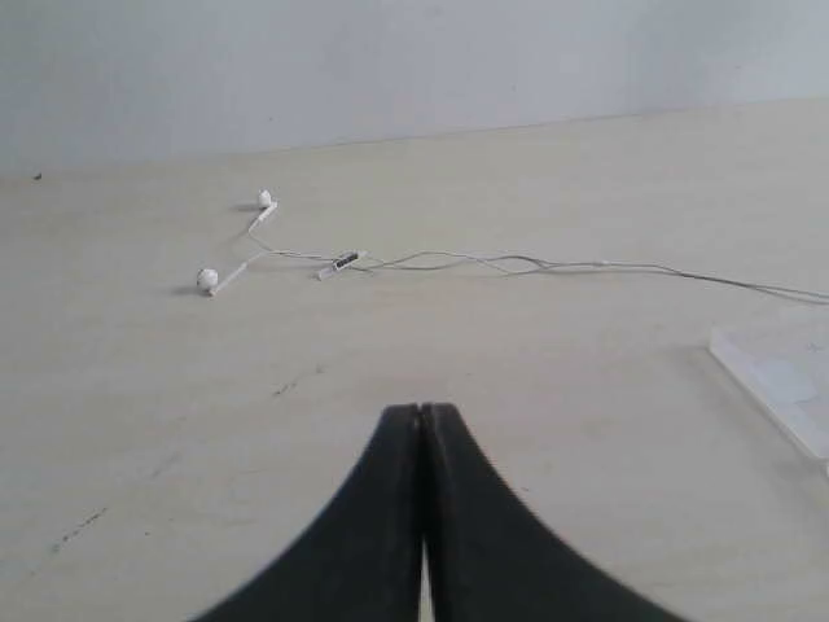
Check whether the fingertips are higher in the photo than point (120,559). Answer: Yes
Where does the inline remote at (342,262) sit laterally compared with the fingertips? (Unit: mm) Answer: 55 millimeters to the left
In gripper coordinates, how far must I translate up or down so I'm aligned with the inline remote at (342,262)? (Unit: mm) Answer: 84 millimeters down
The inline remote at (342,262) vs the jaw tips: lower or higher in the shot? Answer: Higher
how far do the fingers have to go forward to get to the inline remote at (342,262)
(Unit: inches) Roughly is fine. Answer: Roughly 14 inches
